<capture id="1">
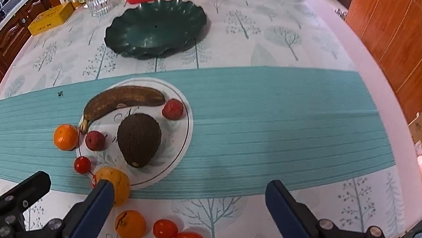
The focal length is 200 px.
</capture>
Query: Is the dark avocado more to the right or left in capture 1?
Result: left
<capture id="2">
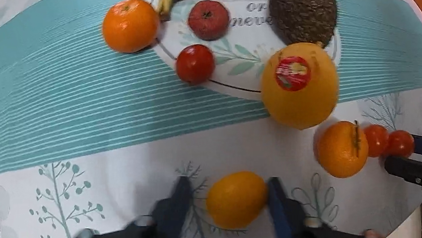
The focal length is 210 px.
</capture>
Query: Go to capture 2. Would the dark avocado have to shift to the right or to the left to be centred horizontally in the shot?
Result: left
